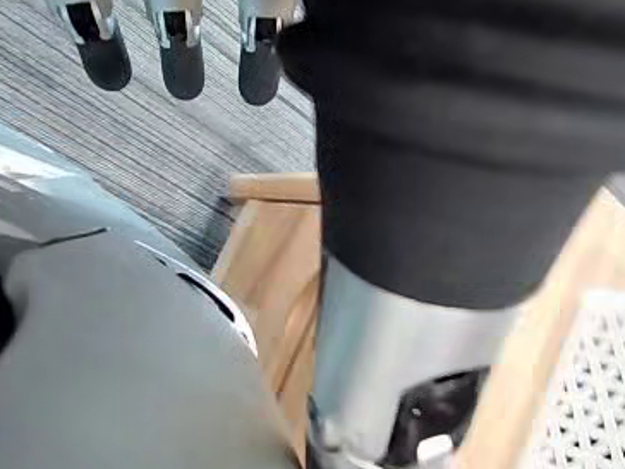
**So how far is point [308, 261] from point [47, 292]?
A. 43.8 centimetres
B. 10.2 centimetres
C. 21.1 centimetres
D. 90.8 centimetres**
A

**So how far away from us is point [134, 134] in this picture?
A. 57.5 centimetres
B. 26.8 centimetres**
A

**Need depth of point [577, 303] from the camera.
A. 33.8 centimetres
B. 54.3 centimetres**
A

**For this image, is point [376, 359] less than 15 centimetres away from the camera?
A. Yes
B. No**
A

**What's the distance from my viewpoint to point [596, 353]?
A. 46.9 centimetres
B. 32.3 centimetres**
B

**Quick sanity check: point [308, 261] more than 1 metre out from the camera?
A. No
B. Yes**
A

